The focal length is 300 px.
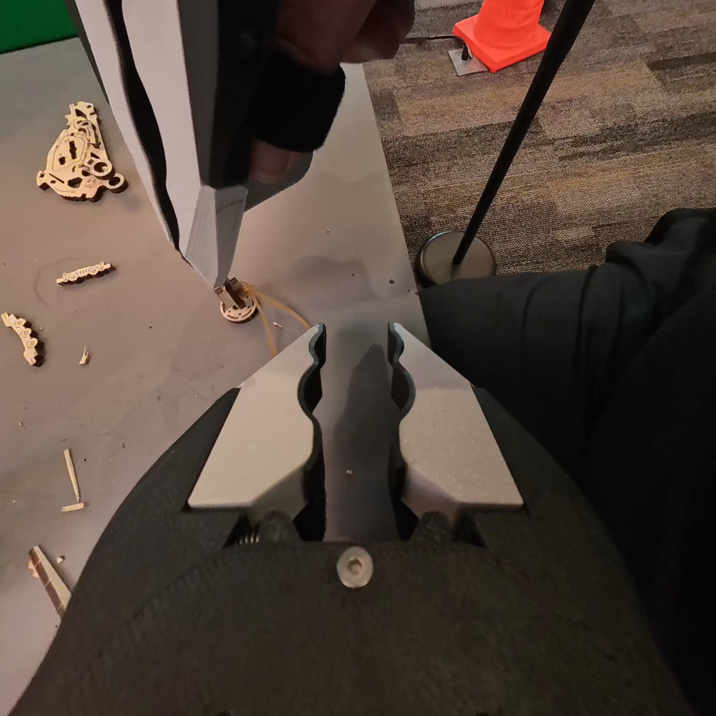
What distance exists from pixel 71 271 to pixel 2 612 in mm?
177

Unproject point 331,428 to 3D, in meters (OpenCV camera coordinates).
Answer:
(-0.014, 0.036, 0.153)

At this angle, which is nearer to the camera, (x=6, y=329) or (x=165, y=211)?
(x=165, y=211)

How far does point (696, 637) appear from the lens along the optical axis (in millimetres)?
112

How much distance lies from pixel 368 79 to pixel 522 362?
1530 mm

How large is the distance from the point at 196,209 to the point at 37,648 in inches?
7.78

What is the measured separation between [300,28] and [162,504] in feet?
0.38

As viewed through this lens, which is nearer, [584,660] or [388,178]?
[584,660]

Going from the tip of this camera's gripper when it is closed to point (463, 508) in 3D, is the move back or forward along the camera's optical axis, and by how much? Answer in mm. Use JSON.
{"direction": "back", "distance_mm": 90}

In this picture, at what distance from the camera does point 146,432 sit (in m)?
0.16

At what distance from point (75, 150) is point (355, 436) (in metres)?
0.28

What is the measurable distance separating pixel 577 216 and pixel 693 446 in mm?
1156

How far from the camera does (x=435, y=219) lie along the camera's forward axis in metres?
1.00

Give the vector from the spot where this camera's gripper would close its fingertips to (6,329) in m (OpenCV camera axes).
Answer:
(-0.207, -0.001, 0.025)

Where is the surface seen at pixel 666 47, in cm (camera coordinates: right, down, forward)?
(124.7, -125.4, 121.5)

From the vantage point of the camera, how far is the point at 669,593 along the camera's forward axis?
4.72 inches

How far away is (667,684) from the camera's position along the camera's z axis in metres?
0.04

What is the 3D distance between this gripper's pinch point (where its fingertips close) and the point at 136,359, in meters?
0.13

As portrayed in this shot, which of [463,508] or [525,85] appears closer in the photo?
[463,508]

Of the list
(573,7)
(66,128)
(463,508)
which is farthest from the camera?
(573,7)

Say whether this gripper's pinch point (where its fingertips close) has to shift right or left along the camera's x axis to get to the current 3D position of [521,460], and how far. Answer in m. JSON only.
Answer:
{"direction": "right", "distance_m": 0.038}

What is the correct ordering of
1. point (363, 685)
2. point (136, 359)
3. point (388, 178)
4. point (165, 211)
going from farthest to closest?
point (388, 178) → point (136, 359) → point (165, 211) → point (363, 685)

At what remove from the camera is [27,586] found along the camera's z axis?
138 millimetres

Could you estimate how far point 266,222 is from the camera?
193 millimetres

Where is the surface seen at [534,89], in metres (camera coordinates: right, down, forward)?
(0.281, -0.429, 0.479)

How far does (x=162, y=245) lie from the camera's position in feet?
0.62

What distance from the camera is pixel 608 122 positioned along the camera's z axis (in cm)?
110.5
